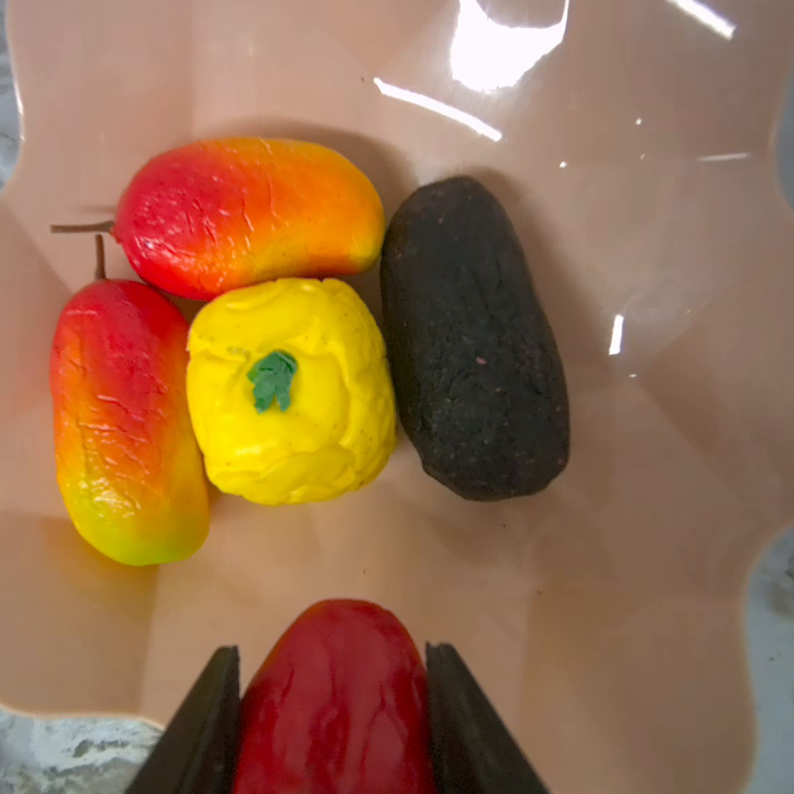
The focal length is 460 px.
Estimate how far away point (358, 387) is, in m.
0.120
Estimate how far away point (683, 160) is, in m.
0.125
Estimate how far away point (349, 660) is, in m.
0.079
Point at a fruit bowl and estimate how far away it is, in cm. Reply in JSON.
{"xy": [758, 369], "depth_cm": 11.7}
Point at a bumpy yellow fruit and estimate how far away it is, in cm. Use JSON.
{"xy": [287, 378], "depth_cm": 11.7}
